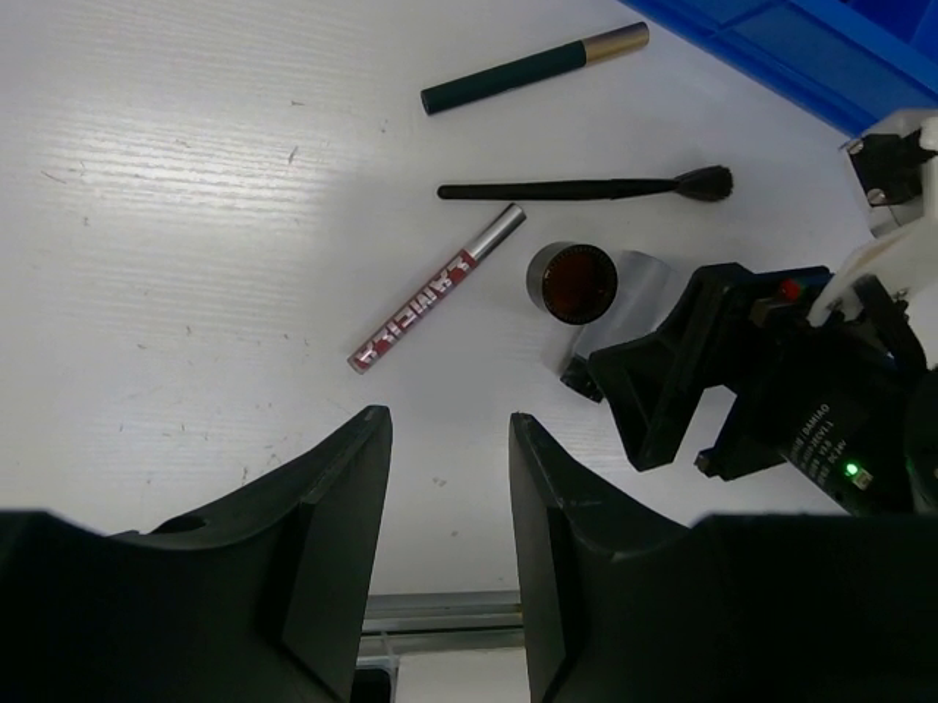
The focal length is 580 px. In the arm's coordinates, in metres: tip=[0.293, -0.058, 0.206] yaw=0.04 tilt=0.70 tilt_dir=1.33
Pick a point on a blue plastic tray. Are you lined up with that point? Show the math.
Blue plastic tray: pixel (855, 62)
Spot straight below the gripper: (383, 316)
Offset right in the picture ≈ 0.234 m
Offset up in the picture ≈ 0.135 m
Picture right, in the arm's axes = (cos(yaw), sin(yaw)) = (cos(0.04), sin(0.04)) = (0.999, 0.040)
Picture up, in the arm's axes = (-sin(yaw), cos(yaw)) = (-0.040, 0.999)
Move = offset right × picture right + offset up × picture up = 0.234 × (0.999, 0.040) + 0.135 × (-0.040, 0.999) = (0.228, 0.144) m
New position = tip + move = (0.293, -0.058) + (0.228, 0.144) = (0.521, 0.086) m
Distance to move = √(0.228² + 0.144²) = 0.270 m
Lined up (within 0.02 m)? 0.270 ≥ 0.02, so no
